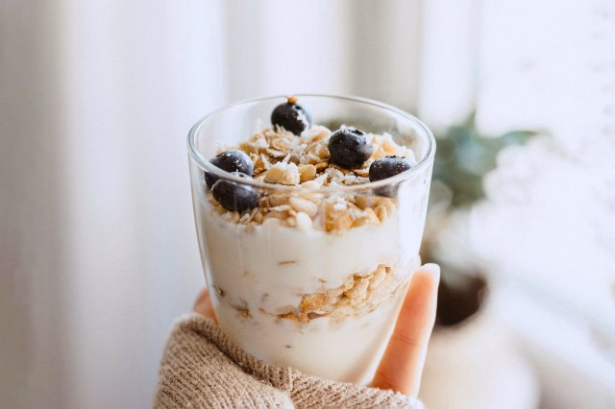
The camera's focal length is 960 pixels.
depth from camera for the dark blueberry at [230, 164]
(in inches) 12.9 inches.
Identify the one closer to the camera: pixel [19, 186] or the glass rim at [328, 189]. The glass rim at [328, 189], I think.
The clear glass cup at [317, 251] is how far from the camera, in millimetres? I'd say 313 millimetres.
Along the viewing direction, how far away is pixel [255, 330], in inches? Around 13.2 inches.
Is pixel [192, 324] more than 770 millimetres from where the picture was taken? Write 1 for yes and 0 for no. 0
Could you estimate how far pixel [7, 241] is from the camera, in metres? Its depth is about 0.449 metres.
